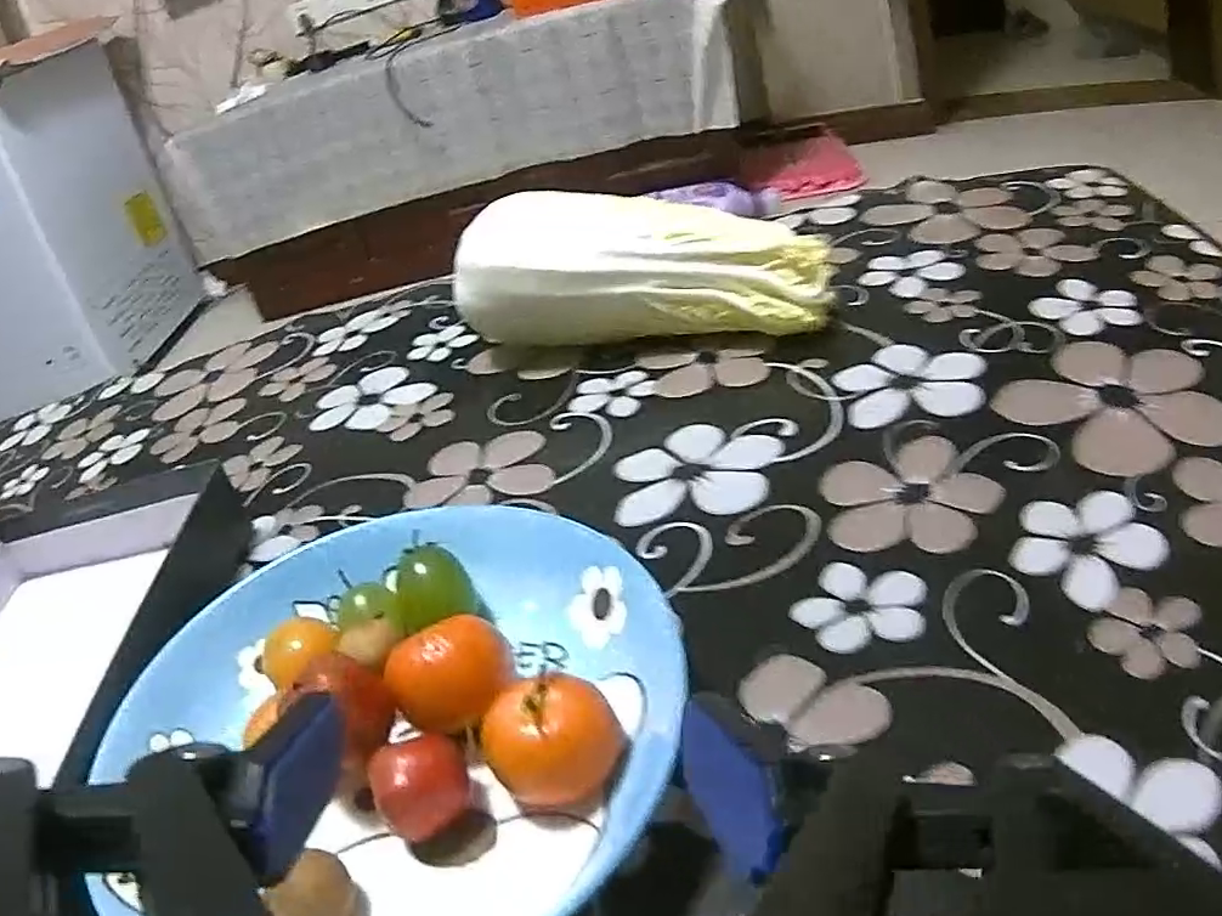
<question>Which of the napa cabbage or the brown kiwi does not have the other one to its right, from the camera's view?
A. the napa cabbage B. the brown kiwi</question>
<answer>A</answer>
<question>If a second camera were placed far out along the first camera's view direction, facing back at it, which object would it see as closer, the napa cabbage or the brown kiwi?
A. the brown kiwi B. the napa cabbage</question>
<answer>B</answer>
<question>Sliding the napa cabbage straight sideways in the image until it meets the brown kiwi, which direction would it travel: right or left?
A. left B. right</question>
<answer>A</answer>
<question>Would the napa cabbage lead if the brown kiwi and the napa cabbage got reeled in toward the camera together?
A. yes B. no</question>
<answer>B</answer>
